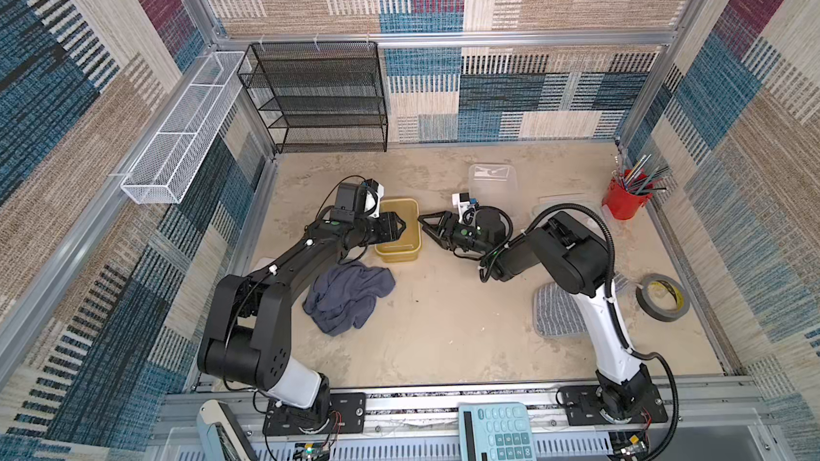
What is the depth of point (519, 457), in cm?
69.1
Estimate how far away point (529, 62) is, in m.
1.050
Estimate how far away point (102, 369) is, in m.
0.633
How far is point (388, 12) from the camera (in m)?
0.915
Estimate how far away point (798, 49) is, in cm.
65.7
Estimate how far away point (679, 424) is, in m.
0.719
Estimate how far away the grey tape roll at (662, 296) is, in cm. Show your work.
Endpoints: (662, 272), (662, 319)
True size: about 11.2 cm
Size in pixels = 319 - 272 = 47 px
Focal length: about 370 px
Depth = focal length * true size / size in pixels = 370 * 11.2 / 47 = 88.2 cm
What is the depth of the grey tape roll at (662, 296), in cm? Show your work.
Endpoints: (636, 296), (689, 296)
True size: about 12.5 cm
Size in pixels = 689 - 636 = 53 px
Depth = focal length * true size / size in pixels = 370 * 12.5 / 53 = 87.3 cm
